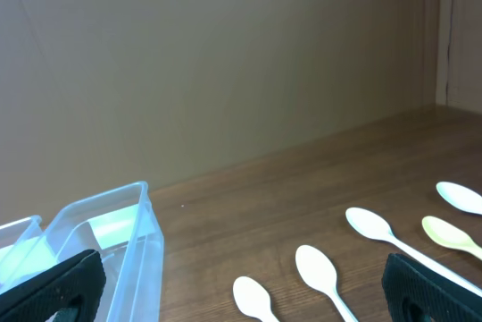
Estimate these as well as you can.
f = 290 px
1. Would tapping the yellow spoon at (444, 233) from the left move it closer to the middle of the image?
no
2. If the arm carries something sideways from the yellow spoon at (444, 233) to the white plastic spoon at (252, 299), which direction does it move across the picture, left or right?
left
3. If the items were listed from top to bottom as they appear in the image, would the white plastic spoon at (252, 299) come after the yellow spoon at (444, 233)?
yes
